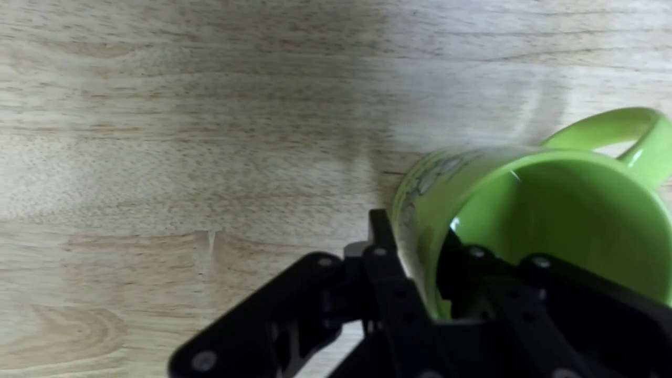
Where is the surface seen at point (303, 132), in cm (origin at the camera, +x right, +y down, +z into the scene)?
(-1.9, -3.3, 21.6)

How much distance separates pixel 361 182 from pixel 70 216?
17.0 cm

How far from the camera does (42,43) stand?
20.9cm

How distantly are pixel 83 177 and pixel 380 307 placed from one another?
204mm

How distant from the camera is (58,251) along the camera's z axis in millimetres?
227

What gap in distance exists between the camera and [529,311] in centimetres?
9.2

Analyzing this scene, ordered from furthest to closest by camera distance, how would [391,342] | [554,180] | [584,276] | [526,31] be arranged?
[526,31] > [554,180] > [584,276] > [391,342]

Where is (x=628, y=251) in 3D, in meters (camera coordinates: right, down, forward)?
(0.117, 0.024, 0.155)

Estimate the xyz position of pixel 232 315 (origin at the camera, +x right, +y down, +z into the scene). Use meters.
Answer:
(-0.026, 0.031, 0.097)

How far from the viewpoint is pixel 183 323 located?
234 millimetres

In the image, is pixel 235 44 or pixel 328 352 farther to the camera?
pixel 328 352

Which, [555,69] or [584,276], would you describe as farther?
[555,69]

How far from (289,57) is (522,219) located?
0.514ft

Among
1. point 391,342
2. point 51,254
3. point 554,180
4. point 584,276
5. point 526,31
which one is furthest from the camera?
point 51,254

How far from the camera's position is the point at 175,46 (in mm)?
209

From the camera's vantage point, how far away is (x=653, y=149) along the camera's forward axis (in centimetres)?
14.0

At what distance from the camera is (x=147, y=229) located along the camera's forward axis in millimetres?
225

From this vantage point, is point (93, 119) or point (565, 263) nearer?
point (565, 263)

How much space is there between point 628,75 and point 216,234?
24.6 cm

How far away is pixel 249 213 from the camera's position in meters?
0.223

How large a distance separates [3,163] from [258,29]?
0.164m

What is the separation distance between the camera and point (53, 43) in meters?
0.209

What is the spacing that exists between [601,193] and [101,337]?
27.9 centimetres
